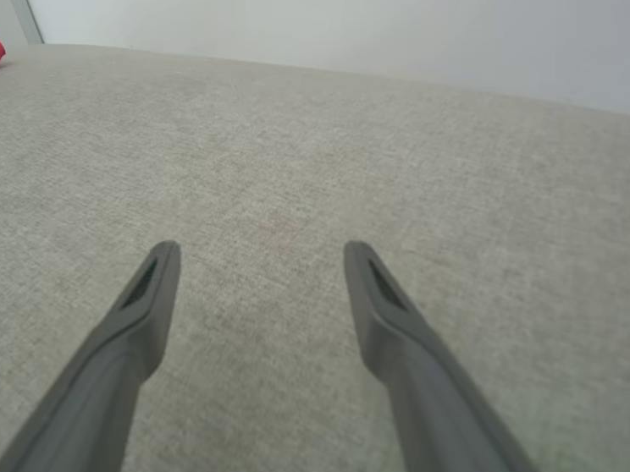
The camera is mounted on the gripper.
the surface at [537, 102] camera depth ... 261 mm
the surface at [176, 433] observed depth ... 93 mm
the surface at [557, 436] → the surface at [537, 102] length ... 220 mm
depth order the surface at [483, 365] vs the surface at [372, 299] - farther ... The surface at [483, 365]
the surface at [342, 107] vs the surface at [402, 232] nearer ... The surface at [402, 232]
lens-to-surface at [557, 436] distance ... 96 mm
distance the surface at [342, 107] to the surface at [402, 232] ... 120 mm
